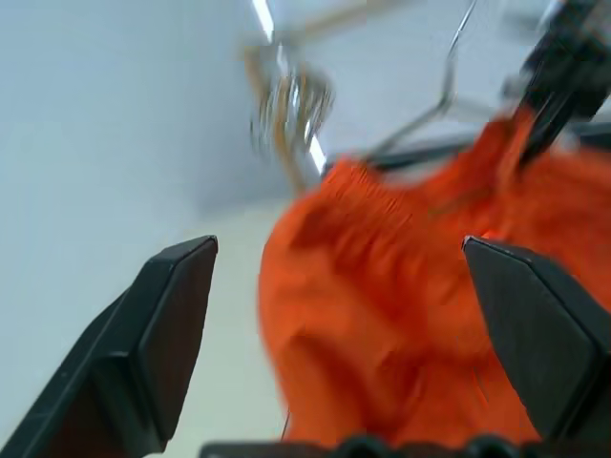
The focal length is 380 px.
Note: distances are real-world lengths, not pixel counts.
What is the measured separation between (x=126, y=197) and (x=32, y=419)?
0.707 m

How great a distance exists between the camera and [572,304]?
0.068 meters

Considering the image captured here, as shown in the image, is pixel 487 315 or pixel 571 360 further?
pixel 487 315

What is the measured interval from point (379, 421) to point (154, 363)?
0.592 feet

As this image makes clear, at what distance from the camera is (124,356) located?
0.197ft

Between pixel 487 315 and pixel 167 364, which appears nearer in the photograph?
pixel 167 364

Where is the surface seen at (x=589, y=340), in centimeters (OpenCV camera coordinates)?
(4.8, 1.9, 6.3)

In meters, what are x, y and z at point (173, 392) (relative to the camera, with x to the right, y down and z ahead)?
(-0.026, 0.032, 0.074)

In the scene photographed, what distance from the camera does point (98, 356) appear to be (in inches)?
2.40

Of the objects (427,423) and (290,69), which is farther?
(290,69)

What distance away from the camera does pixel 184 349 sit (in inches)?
3.09

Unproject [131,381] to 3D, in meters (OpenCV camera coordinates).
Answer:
(-0.030, 0.025, 0.063)

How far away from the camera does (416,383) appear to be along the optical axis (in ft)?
0.780

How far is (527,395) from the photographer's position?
0.081 metres

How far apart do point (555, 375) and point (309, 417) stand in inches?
5.99

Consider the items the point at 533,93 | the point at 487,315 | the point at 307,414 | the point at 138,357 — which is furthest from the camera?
the point at 533,93

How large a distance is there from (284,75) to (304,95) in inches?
2.27

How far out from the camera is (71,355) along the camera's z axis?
63 millimetres

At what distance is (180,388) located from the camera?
0.254 ft

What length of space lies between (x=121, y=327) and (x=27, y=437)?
0.019 metres

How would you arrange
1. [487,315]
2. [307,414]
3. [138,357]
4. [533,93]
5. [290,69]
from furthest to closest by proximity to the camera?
[290,69] → [533,93] → [307,414] → [487,315] → [138,357]

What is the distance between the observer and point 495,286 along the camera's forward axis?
0.309 ft

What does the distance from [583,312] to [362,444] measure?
1.86 inches
